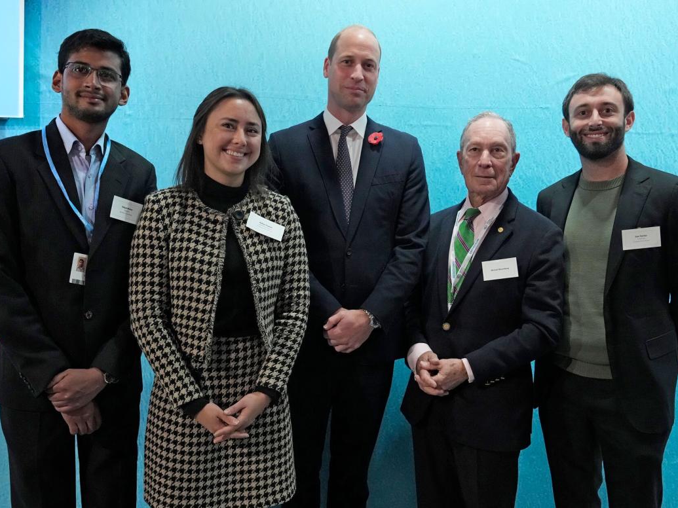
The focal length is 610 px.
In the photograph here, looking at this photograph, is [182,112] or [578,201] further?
[182,112]

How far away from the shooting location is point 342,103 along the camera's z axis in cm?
241

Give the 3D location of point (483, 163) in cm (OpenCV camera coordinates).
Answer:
(53, -33, 225)

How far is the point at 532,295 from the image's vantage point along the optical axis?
2.16m

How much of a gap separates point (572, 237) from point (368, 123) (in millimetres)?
914

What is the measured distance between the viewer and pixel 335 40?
2.45 m

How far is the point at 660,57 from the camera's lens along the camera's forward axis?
116 inches

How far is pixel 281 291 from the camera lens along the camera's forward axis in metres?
1.99

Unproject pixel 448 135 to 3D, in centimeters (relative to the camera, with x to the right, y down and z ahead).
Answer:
(54, -59, 304)

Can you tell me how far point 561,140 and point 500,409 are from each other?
150 centimetres

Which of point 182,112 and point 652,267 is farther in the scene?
point 182,112

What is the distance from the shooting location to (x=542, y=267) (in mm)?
2178

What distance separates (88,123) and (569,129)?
1.83 metres

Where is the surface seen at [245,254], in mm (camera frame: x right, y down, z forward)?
(-281, 3, 1848)

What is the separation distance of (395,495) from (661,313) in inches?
62.5

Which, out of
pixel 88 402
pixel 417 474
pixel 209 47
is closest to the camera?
pixel 88 402

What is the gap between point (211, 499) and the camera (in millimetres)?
1833

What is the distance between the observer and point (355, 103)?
7.81ft

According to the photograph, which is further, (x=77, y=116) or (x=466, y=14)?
(x=466, y=14)

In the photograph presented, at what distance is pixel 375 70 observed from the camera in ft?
7.99

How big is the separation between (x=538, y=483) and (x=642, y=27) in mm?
2285

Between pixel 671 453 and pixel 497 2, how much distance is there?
2350mm

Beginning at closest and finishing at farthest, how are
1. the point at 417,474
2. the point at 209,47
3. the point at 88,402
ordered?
the point at 88,402 → the point at 417,474 → the point at 209,47
